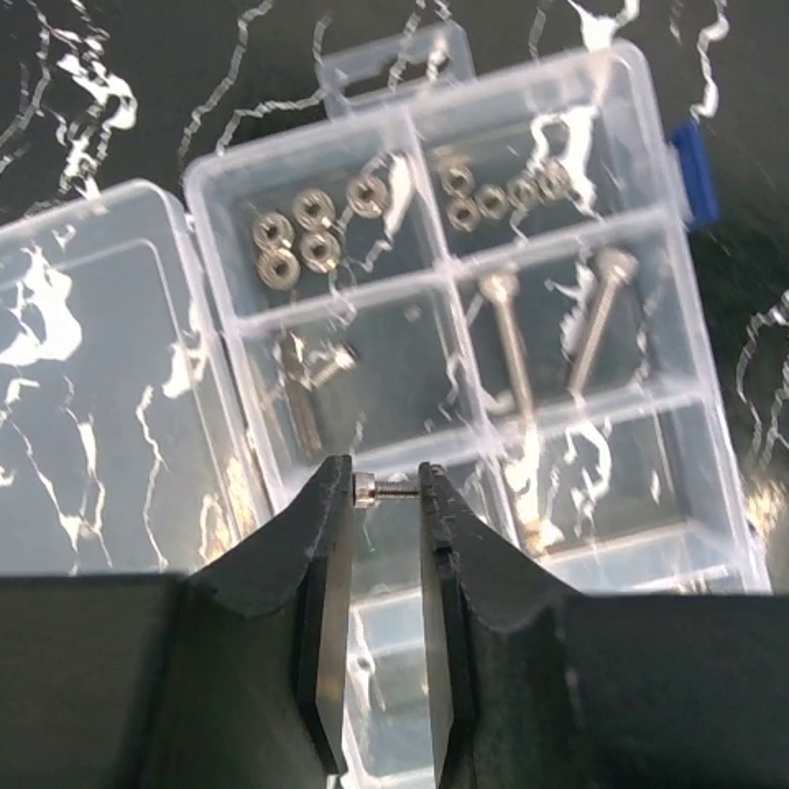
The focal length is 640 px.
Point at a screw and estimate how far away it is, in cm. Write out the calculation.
Position in the image: (615, 263)
Edge pixels: (591, 374), (620, 251)
Apparent span = sqrt((620 - 591)^2 + (374 - 251)^2) = 126 px
Real span: about 4.1 cm
Depth = focal length * real span / apparent span = 640 * 4.1 / 126 = 20.8 cm
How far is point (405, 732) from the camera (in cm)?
22.4
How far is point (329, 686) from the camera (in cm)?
9.2
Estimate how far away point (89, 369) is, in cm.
22.5
